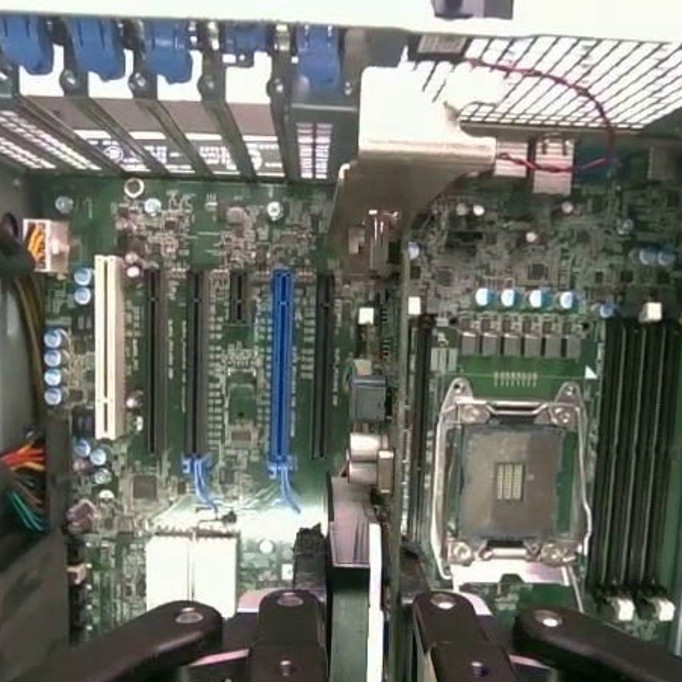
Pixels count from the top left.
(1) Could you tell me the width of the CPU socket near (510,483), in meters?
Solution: around 0.077 meters
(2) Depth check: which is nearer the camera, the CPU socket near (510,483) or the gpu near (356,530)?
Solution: the gpu
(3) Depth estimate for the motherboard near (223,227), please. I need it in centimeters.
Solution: around 28.6 centimeters
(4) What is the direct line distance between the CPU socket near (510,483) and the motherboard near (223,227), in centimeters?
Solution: around 19.1 centimeters
